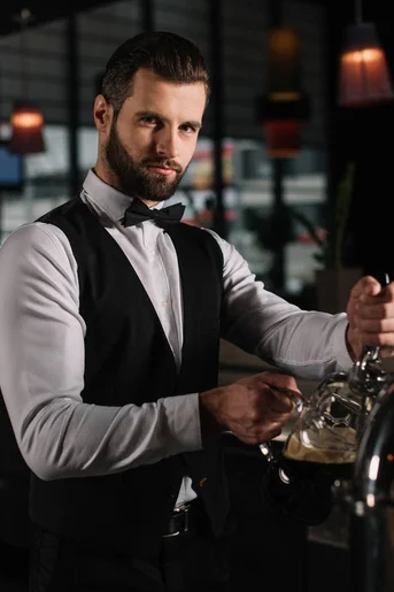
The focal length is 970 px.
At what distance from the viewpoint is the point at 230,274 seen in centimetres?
192

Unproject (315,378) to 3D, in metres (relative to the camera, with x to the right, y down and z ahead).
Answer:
(0.22, 0.15, 1.77)

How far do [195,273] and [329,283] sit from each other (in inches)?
143

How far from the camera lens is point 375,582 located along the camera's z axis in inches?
38.1

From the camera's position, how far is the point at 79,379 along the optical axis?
153 cm

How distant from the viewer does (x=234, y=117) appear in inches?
439

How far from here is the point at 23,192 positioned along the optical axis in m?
10.4

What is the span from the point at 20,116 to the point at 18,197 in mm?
2416

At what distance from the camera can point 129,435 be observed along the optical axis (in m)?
1.41

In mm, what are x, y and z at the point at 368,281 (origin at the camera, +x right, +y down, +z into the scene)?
(235, -21, 1331)

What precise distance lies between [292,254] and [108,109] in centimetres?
986

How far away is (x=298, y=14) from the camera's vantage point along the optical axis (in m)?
12.0

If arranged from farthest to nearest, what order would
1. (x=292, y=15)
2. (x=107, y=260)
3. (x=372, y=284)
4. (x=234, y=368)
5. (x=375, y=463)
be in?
(x=292, y=15) → (x=234, y=368) → (x=107, y=260) → (x=372, y=284) → (x=375, y=463)

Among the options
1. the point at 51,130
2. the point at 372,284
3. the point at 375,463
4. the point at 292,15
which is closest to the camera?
the point at 375,463

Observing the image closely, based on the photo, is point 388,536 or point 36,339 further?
point 36,339

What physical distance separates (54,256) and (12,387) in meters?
0.22

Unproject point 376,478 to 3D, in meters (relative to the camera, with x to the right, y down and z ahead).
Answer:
(0.17, 0.17, 0.89)

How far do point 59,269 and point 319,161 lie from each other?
10.6m

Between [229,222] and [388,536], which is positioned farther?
[229,222]

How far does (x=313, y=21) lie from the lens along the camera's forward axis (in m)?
12.2

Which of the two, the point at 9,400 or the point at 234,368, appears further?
the point at 234,368

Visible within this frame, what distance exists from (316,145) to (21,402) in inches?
432

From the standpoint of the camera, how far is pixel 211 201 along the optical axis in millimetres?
8175
